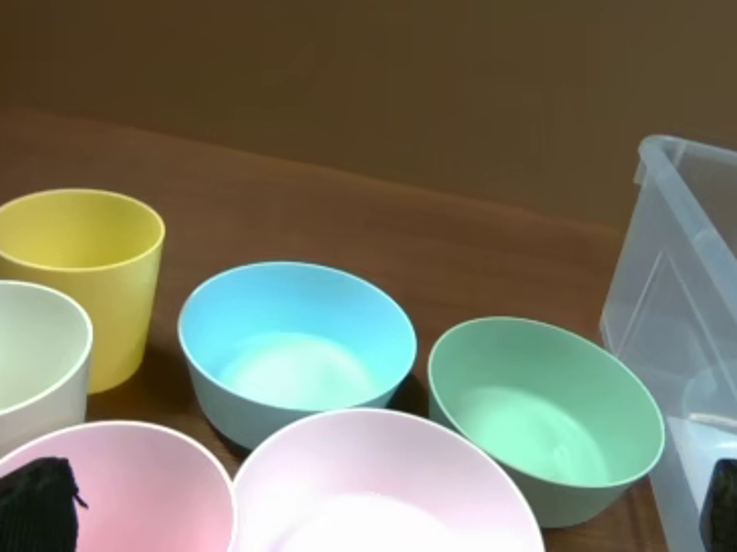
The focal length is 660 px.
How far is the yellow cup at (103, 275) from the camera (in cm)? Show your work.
Actual size ≈ 8.5 cm
Opposite edges: (36, 193), (146, 329)
Size in the image = √((146 - 36)² + (329 - 193)²) = 175 px
Distance from the camera = focal length · actual size / size in the image = 660 · 8.5 / 175 = 32.1 cm
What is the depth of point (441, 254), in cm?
52.0
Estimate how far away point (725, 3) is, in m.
0.529
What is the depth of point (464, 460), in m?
0.279
